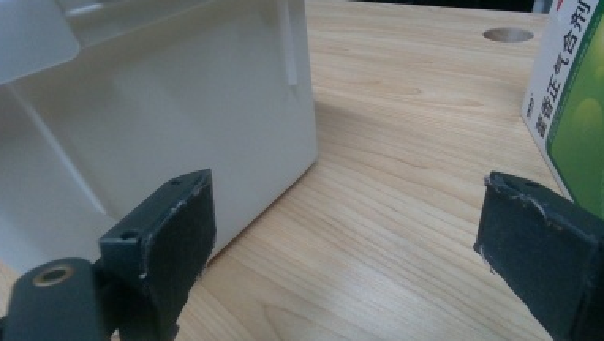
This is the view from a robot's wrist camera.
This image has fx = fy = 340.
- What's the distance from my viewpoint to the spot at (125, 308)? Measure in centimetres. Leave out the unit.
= 6.6
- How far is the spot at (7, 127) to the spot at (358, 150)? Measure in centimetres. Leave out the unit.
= 18.7
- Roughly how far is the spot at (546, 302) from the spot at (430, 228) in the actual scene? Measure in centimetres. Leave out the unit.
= 11.0
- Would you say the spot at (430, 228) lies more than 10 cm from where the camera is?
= Yes
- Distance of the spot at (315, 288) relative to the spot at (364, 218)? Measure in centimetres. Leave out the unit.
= 5.0
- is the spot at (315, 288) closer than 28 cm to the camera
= Yes
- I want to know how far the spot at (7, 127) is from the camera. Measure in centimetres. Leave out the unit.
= 9.1
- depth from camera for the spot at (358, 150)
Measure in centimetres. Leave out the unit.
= 23.9
